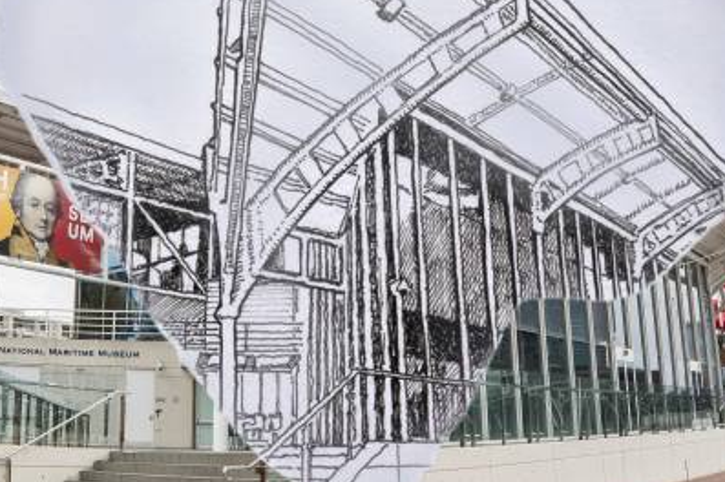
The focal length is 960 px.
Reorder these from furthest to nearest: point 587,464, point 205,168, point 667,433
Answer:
point 667,433 > point 587,464 > point 205,168

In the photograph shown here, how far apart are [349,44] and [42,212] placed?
28458 mm

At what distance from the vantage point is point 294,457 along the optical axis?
4.01 feet

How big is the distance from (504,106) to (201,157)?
36 centimetres

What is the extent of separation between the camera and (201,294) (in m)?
1.15

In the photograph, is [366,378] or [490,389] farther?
[490,389]

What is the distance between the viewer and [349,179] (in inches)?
45.4

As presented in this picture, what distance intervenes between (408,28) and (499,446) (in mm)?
14133

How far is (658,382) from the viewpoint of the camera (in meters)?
20.0

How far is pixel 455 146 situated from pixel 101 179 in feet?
1.42

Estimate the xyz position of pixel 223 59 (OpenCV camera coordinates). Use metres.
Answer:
(-0.17, -0.22, 1.13)

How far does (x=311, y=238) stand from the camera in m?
1.15

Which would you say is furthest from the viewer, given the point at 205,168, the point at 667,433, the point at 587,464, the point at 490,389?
the point at 667,433

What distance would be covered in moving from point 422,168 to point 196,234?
0.30 metres

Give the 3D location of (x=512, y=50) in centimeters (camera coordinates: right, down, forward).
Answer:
(17, -22, 111)

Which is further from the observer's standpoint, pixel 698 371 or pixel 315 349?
pixel 698 371

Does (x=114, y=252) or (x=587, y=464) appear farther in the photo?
(x=587, y=464)

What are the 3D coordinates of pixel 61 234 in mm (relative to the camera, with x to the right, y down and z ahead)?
(-9034, -177, 28097)

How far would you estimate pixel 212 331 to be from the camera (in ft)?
3.79

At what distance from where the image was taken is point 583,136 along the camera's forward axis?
1.19m

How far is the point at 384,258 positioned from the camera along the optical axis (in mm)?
1218

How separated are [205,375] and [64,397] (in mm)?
14660

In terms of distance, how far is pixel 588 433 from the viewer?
17.6 meters
